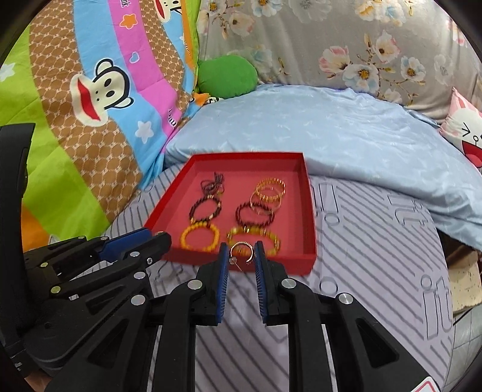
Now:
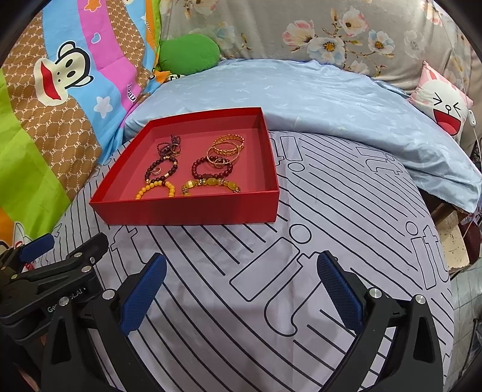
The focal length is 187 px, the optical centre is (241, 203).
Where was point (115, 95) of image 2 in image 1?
[156, 119]
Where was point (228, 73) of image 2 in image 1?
[267, 101]
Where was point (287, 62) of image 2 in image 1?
[324, 90]
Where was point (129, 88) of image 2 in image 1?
[170, 112]
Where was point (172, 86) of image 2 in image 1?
[212, 112]
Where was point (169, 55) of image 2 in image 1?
[208, 76]
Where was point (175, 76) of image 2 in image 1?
[214, 99]
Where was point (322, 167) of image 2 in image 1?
[355, 220]
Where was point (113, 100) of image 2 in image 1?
[154, 125]
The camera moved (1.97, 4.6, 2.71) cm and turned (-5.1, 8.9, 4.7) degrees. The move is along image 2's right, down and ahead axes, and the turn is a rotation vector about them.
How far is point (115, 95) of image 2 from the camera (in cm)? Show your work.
In image 1: (156, 119)
Lens distortion: too large to triangulate
Depth by eye ≈ 35.8 cm
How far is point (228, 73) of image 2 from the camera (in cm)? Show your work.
In image 1: (267, 101)
Lens distortion: too large to triangulate
Depth by eye ≈ 65.5 cm
